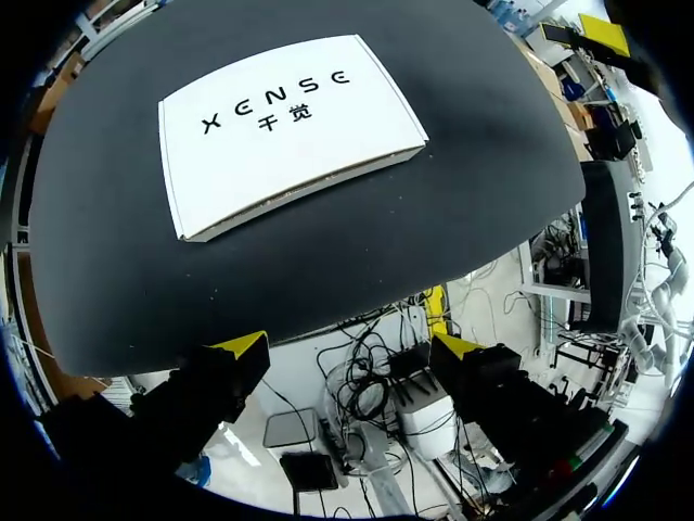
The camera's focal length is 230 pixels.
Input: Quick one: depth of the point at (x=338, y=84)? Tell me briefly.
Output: I'd say 14.3 cm.
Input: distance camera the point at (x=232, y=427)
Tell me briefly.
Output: Somewhere near 79.2 cm.
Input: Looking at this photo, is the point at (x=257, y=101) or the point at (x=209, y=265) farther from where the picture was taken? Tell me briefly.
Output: I think the point at (x=209, y=265).
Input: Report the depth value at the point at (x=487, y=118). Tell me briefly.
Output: Estimated at 21.4 cm.
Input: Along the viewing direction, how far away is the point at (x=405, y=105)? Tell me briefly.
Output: Approximately 15.2 cm.
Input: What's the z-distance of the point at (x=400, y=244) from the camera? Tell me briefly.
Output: It's roughly 19.4 cm from the lens.
